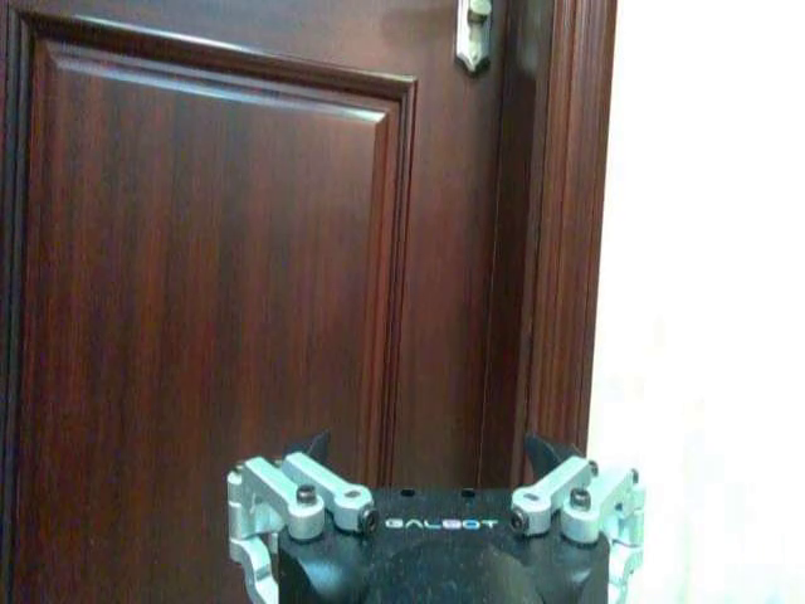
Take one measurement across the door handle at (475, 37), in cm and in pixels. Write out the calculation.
True size ≈ 4.3 cm
Edges: (455, 36), (489, 38)
Size in pixels = √((489 − 455)² + (38 − 36)²) = 34 px
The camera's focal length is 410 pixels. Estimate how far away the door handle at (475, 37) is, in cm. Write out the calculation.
Depth = focal length × true size ÷ size in pixels = 410 × 4.3 ÷ 34 = 51.9 cm
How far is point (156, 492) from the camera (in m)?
0.485
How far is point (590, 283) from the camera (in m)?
0.433
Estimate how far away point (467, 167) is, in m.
0.530
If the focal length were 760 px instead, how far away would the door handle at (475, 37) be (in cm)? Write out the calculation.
Depth = focal length × true size ÷ size in pixels = 760 × 4.3 ÷ 34 = 96.1 cm
